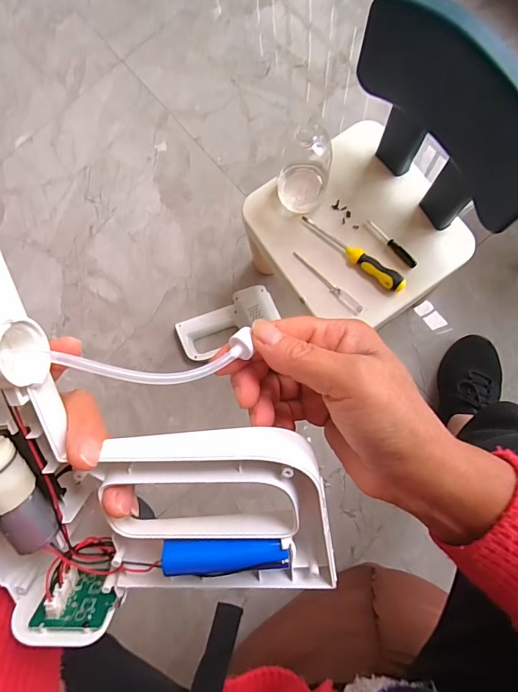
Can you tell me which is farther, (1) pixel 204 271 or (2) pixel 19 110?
(2) pixel 19 110

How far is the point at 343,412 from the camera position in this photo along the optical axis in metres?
0.18

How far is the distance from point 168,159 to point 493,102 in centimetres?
64.5

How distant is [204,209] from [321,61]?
38.5cm

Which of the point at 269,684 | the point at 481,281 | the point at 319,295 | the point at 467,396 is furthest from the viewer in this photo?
the point at 481,281

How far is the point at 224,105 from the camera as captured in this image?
84.2 centimetres

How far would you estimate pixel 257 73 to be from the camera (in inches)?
33.33

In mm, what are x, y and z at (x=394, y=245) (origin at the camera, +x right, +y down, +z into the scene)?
(178, -132, 526)

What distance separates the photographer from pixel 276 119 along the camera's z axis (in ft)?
2.69

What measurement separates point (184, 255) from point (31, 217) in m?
0.35

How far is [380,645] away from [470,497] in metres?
0.42

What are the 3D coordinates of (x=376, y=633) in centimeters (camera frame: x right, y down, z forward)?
(14.5, 35.4, 49.3)

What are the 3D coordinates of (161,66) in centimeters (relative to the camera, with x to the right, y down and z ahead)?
(-21.3, -60.9, 87.0)

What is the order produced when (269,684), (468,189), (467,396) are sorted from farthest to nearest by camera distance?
(467,396) → (468,189) → (269,684)

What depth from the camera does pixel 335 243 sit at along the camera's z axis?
1.763 feet

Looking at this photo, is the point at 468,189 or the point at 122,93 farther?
the point at 122,93

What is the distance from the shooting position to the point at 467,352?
0.67 metres

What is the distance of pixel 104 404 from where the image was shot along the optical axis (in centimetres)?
78.8

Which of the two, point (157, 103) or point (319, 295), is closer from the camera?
point (319, 295)

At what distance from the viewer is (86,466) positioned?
178mm

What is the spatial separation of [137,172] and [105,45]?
32.2 cm

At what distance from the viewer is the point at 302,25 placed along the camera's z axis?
32.89 inches

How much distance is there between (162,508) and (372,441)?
654mm
